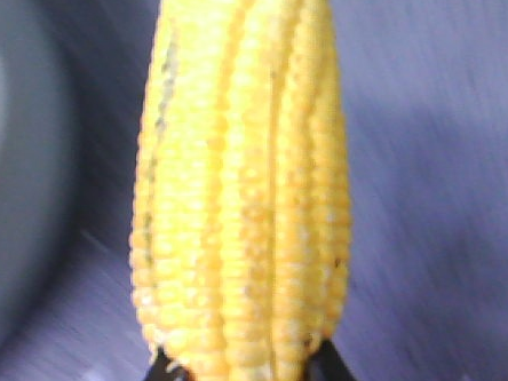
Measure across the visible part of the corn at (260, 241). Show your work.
True size: about 4.2 cm
Edges: (131, 241), (349, 241)
Apparent size = 349 - 131 = 218 px
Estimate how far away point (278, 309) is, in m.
0.095
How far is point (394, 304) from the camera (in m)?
0.243
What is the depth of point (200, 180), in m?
0.096
